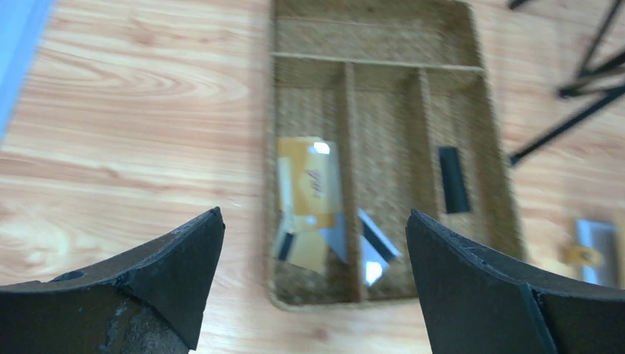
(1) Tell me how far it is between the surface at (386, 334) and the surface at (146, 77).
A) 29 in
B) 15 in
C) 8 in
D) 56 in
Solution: B)
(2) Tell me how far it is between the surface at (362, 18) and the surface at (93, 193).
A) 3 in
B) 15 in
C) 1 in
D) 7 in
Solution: B)
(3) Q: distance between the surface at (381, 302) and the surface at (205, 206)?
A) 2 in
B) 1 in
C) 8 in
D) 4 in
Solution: C)
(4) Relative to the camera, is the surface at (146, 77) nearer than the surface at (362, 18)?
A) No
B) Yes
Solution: B)
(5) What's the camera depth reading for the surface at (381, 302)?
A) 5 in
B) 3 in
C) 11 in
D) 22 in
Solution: C)
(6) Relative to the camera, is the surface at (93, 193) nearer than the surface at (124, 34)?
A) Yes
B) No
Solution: A)
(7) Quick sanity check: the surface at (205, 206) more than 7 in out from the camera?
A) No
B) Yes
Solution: B)
